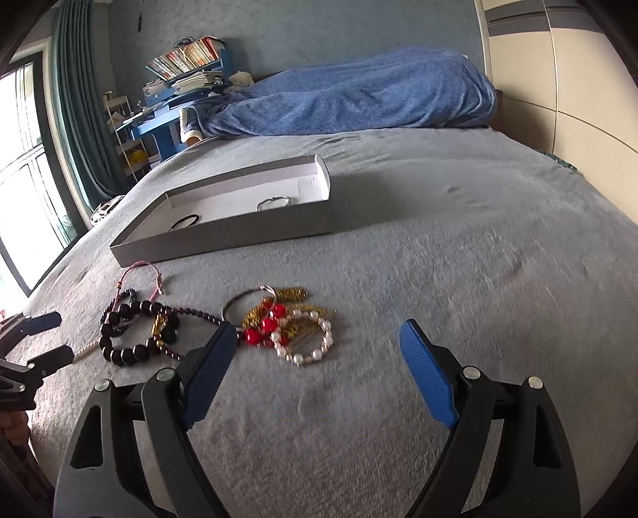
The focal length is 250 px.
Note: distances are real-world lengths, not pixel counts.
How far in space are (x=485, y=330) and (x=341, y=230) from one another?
168 mm

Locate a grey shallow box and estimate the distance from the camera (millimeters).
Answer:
(223,243), 247 millimeters

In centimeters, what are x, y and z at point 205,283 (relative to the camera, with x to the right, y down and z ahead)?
(-10.4, 2.1, 21.5)

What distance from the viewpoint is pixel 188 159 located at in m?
0.735

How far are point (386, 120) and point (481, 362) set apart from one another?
2.965ft

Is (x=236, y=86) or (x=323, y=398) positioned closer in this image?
(x=323, y=398)

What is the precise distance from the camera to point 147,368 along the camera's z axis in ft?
0.466

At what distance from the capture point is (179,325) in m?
0.176

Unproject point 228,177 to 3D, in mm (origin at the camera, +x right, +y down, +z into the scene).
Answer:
(-151, -144, 387)

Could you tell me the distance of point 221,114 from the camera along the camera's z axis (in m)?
0.916

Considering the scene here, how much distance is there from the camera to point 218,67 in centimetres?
120.3

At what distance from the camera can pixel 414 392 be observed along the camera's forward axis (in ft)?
0.371

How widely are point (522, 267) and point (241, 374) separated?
24.6 centimetres

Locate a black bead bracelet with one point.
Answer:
(132, 351)

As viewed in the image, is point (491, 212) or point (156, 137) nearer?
point (491, 212)

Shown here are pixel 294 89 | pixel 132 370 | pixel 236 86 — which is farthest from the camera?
pixel 236 86

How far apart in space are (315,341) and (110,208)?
1.838 m

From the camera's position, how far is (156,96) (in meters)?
1.288

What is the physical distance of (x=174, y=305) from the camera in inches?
7.75
